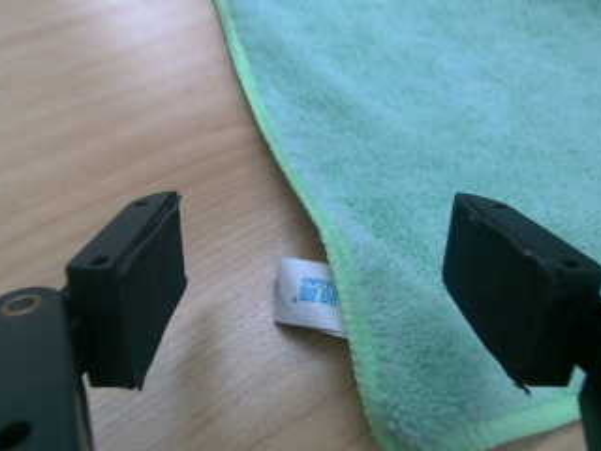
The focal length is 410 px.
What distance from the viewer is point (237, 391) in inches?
4.75

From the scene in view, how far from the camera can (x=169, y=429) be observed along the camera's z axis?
11.4 cm

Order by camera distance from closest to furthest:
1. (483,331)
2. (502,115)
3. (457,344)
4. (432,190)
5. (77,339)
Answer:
(77,339) → (483,331) → (457,344) → (432,190) → (502,115)

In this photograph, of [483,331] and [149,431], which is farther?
[149,431]

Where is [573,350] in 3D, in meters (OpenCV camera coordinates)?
(0.050, 0.023, 0.076)

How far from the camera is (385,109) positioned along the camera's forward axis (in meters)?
0.179

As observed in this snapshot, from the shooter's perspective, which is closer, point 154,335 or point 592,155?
point 154,335

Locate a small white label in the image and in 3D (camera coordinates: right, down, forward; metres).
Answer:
(308, 295), at (0.003, 0.023, 0.131)

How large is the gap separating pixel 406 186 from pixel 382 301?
5.6 cm

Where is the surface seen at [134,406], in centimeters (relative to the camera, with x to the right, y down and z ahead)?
(-4.8, 5.3, 11.6)

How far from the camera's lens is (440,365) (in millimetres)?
109

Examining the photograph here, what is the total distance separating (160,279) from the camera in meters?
0.087

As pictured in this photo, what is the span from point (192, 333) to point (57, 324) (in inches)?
2.66

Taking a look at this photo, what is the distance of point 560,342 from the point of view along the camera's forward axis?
75mm

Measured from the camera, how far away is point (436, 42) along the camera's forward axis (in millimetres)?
206

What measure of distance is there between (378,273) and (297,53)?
0.122 m

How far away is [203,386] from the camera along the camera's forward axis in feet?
0.396

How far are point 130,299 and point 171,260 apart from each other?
22 millimetres
